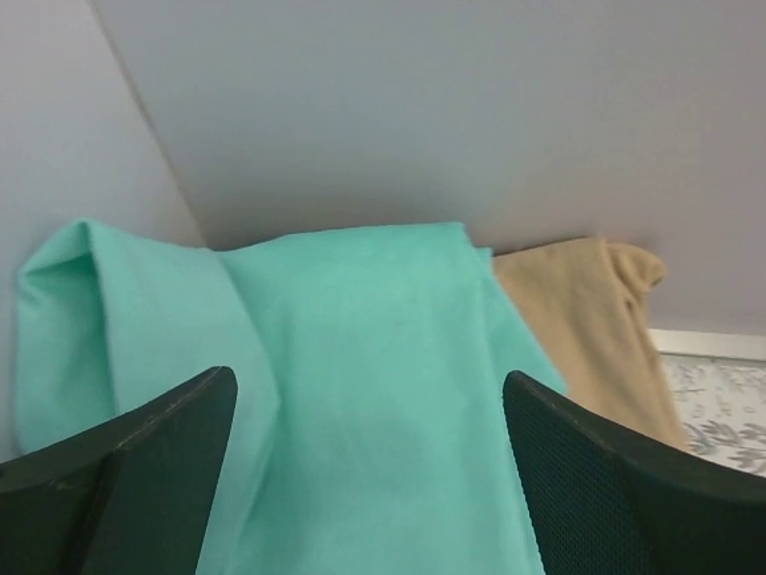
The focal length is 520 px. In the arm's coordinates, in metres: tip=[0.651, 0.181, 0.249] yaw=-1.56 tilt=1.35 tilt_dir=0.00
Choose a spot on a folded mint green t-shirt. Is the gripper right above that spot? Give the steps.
Folded mint green t-shirt: pixel (355, 340)
Spot straight below the gripper: (358, 449)
Error right in the picture ≈ -0.002 m
Error up in the picture ≈ 0.049 m
Picture right, in the arm's axes = (cos(yaw), sin(yaw)) = (cos(-1.56), sin(-1.56)) = (0.011, -1.000)
Picture up, in the arm's axes = (-sin(yaw), cos(yaw)) = (1.000, 0.011)
Move = error right · picture right + error up · picture up = -0.002 · (0.011, -1.000) + 0.049 · (1.000, 0.011) = (0.049, 0.003) m
New position = tip + move = (0.651, 0.181) + (0.049, 0.003) = (0.700, 0.184) m
Length of the move = √(0.049² + 0.003²) = 0.049 m
Lined up (within 0.02 m)? 0.049 ≥ 0.02, so no
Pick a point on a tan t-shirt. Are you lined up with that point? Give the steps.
Tan t-shirt: pixel (593, 328)
Spot straight below the gripper: (358, 449)
Error right in the picture ≈ 0.134 m
Error up in the picture ≈ 0.079 m
Picture right, in the arm's axes = (cos(yaw), sin(yaw)) = (cos(-1.56), sin(-1.56)) = (0.011, -1.000)
Picture up, in the arm's axes = (-sin(yaw), cos(yaw)) = (1.000, 0.011)
Move = error right · picture right + error up · picture up = 0.134 · (0.011, -1.000) + 0.079 · (1.000, 0.011) = (0.080, -0.133) m
New position = tip + move = (0.651, 0.181) + (0.080, -0.133) = (0.731, 0.048) m
Length of the move = √(0.080² + (-0.133)²) = 0.155 m
Lined up (within 0.02 m)? 0.155 ≥ 0.02, so no
